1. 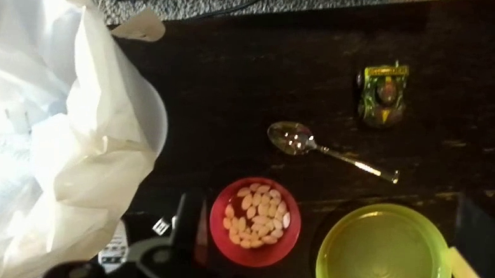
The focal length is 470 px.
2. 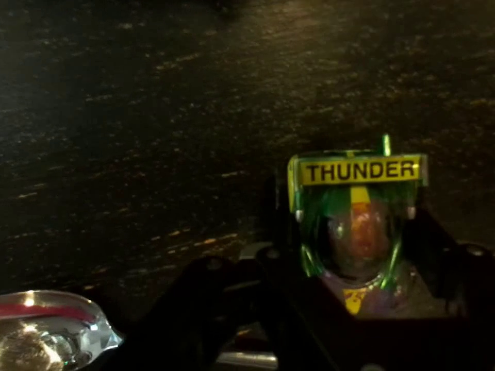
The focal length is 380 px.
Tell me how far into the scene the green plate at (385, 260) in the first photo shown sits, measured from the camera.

65.2 centimeters

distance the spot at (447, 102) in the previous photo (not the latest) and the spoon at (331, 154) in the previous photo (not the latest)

17.4 centimeters

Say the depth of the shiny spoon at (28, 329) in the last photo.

17.8 centimeters

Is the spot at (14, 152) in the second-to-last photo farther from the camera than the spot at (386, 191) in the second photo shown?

yes

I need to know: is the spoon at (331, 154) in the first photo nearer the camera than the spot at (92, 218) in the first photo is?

no

